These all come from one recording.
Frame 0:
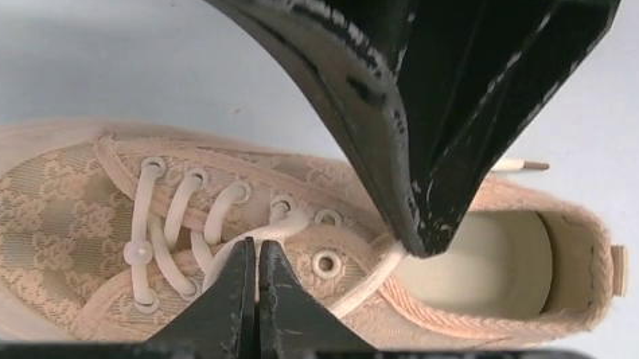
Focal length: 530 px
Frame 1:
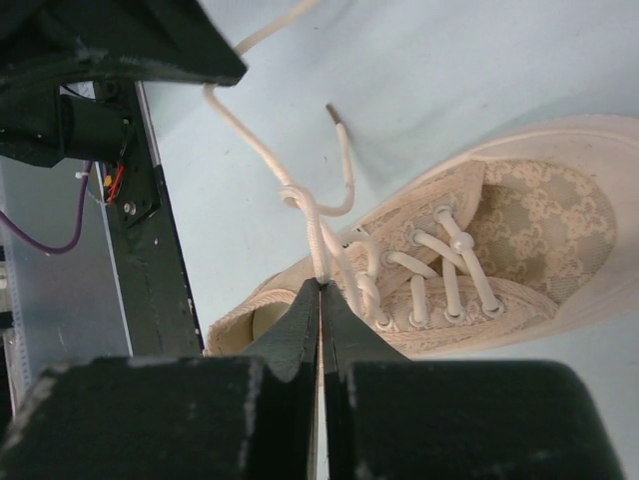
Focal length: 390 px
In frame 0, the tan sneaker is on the left.
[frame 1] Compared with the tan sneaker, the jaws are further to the left in the image.
